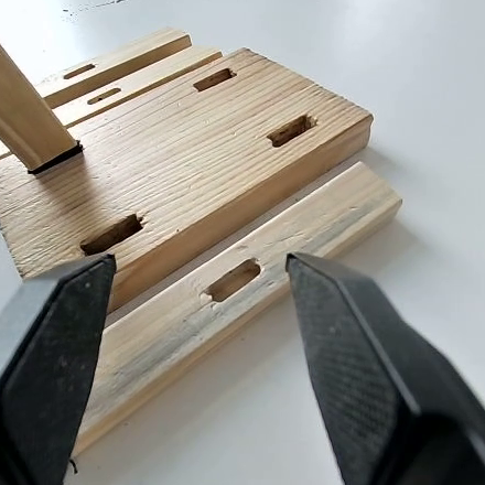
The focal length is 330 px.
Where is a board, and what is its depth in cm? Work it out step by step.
Pixel: (193, 158)
Opposite edges: (12, 255), (346, 100)
Span in pixels = sqrt((346 - 12)^2 + (255 - 100)^2) = 368 px
Real span: about 20.7 cm
Depth = focal length * real span / span in pixels = 330 * 20.7 / 368 = 18.6 cm
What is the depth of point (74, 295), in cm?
7.5
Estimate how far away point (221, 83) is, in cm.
23.7
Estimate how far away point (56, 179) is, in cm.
19.6
